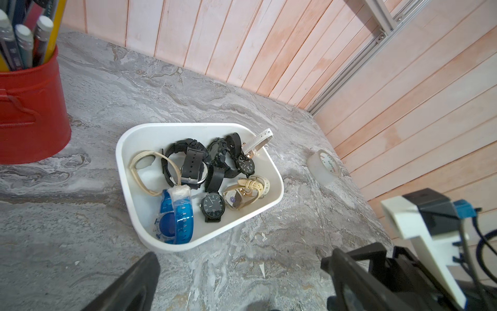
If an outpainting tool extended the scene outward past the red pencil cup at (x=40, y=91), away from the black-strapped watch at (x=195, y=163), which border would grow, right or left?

Left.

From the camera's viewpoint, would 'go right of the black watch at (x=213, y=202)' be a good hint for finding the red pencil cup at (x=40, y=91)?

No.

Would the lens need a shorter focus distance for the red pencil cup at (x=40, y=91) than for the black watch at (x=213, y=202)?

Yes.

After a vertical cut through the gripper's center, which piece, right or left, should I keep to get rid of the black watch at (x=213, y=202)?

Right.

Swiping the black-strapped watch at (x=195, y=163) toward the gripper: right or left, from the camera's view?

Right.

